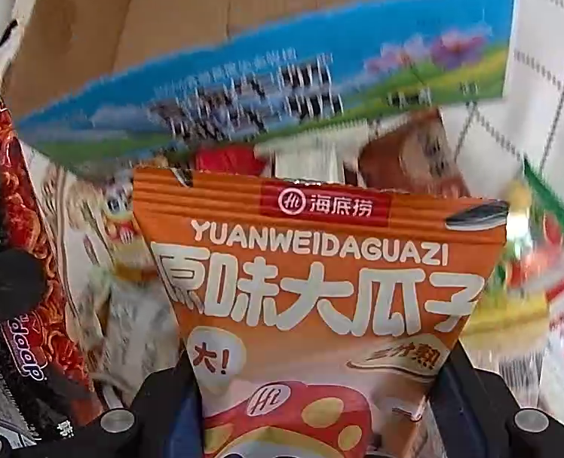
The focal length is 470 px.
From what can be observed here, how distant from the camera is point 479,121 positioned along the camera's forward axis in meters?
0.266

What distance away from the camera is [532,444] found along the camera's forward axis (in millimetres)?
63

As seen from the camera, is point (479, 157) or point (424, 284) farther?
point (479, 157)

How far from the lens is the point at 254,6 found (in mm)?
352

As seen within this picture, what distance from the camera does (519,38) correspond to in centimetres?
27.6

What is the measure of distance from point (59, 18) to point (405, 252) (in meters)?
0.383

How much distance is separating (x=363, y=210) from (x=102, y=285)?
1.068 ft

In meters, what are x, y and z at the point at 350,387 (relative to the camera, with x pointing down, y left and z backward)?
(0.033, -0.014, -0.093)

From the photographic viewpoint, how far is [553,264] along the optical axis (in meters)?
0.236

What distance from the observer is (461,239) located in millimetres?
78

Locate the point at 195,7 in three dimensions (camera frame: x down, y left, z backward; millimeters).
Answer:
(-193, 80, -376)

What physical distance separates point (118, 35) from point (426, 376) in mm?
421

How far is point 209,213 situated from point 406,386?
5.4cm

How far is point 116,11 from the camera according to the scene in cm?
39.7

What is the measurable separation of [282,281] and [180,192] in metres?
0.024

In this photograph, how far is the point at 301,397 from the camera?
0.094 meters

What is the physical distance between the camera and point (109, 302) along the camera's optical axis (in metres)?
0.352

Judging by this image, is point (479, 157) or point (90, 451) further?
point (479, 157)

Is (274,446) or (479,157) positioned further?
(479,157)

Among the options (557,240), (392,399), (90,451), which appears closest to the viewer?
(90,451)

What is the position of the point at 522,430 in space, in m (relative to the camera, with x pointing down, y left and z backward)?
(0.035, -0.040, -0.067)

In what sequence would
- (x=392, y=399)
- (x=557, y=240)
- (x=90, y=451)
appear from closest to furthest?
(x=90, y=451)
(x=392, y=399)
(x=557, y=240)

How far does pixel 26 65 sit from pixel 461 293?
0.355 meters
